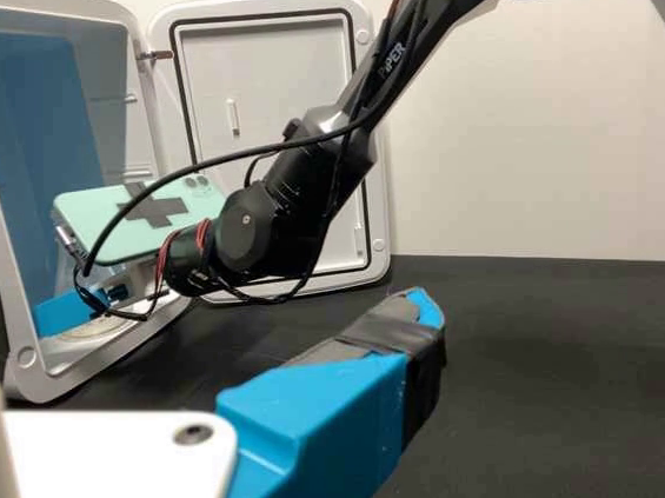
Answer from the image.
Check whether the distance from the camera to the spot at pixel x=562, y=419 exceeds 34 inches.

Nope

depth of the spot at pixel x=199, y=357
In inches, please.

That's 22 inches.

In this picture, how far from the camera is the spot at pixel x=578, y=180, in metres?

The depth is 0.71 metres.

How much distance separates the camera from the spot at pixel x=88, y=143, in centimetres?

66 centimetres, roughly.

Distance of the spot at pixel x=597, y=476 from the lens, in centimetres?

That's 35 centimetres.

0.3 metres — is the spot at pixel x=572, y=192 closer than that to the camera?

Nope

